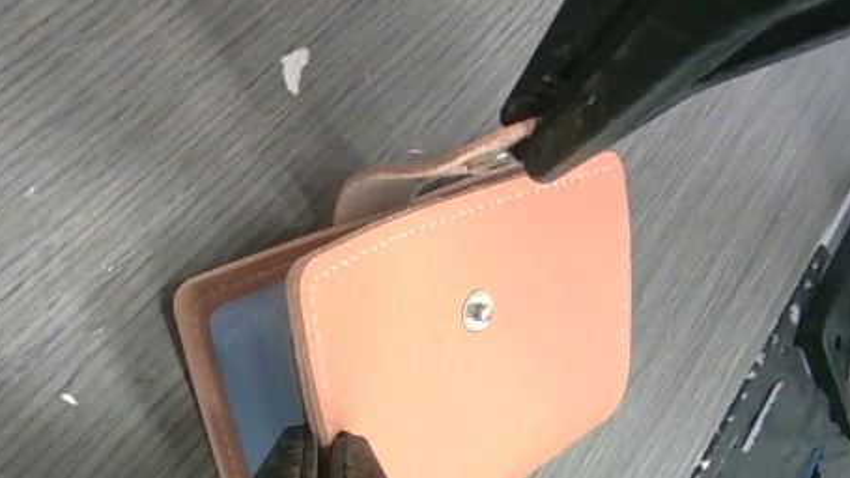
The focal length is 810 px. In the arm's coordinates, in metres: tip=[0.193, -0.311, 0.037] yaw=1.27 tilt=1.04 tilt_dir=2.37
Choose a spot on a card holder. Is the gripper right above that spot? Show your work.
Card holder: at (417, 329)
Going straight down, the gripper lands at: (251, 435)
Error right in the picture ≈ 0.016 m
Error up in the picture ≈ 0.022 m
Picture right, in the arm's axes = (cos(yaw), sin(yaw)) = (cos(1.27), sin(1.27)) = (0.296, 0.955)
Picture up, in the arm's axes = (-sin(yaw), cos(yaw)) = (-0.955, 0.296)
Move = error right × picture right + error up × picture up = 0.016 × (0.296, 0.955) + 0.022 × (-0.955, 0.296) = (-0.016, 0.022) m
Goal = tip + move = (0.193, -0.311) + (-0.016, 0.022) = (0.177, -0.289) m
Distance to move = √((-0.016)² + 0.022²) = 0.027 m
Lined up (within 0.02 m)? 0.027 ≥ 0.02, so no
